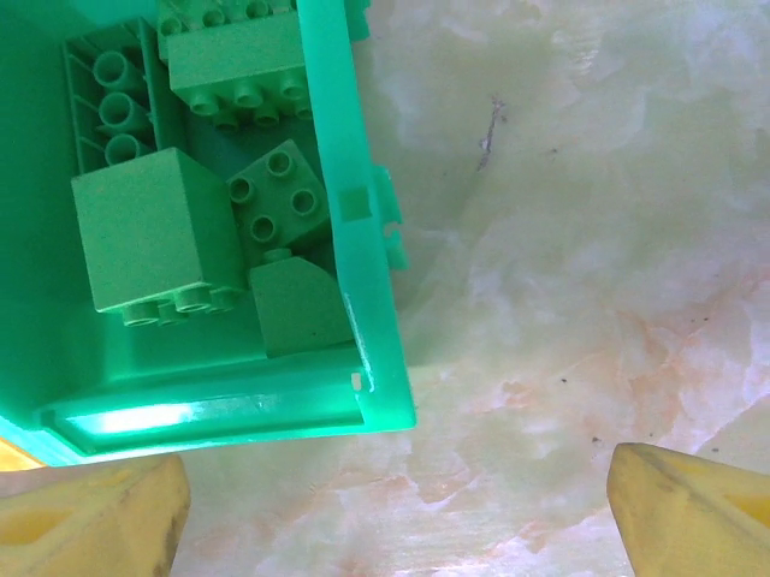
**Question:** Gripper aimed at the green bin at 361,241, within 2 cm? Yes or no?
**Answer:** no

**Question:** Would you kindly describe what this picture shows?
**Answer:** A green plastic bin holding green toy bricks sits on a pale marbled surface, with two yellow gripper fingers at the bottom edge.

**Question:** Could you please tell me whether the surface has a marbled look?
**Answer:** Yes, it does.

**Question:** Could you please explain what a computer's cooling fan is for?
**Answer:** It moves air through the computer to keep its parts from overheating.

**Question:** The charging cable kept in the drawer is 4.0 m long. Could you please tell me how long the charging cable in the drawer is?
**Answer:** The charging cable is 4.0 m long.

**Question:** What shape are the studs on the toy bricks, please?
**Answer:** The studs are round, like short cylinders.

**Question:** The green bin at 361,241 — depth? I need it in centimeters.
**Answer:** 9.7

